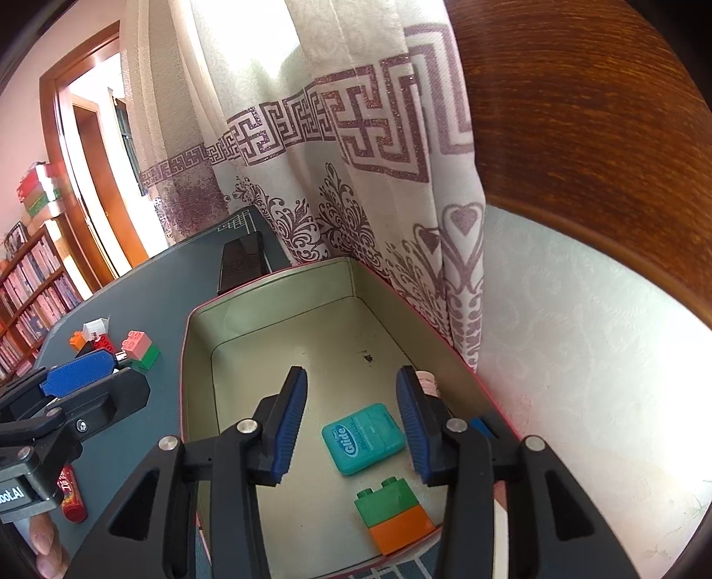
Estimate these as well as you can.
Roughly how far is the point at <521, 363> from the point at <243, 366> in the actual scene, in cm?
23.8 cm.
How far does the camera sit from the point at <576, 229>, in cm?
6.3 cm.
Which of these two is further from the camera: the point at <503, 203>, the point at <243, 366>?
The point at <243, 366>.
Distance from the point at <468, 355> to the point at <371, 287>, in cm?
12.9 cm.
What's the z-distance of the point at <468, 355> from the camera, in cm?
15.1 cm.
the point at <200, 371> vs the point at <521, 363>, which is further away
The point at <200, 371>.
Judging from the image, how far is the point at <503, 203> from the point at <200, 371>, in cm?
25.2 cm.
